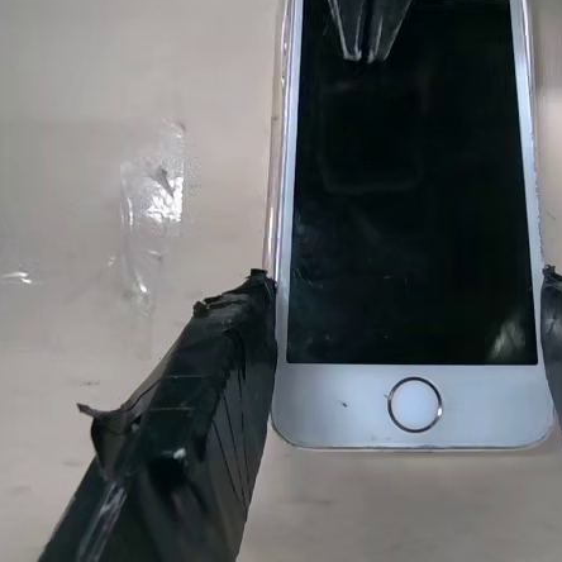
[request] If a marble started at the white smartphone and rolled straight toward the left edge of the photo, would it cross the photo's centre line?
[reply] yes
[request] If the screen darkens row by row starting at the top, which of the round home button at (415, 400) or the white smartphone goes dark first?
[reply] the white smartphone
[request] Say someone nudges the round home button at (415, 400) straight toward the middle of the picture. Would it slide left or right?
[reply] left
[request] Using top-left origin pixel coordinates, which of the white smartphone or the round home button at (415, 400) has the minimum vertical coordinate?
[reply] the white smartphone
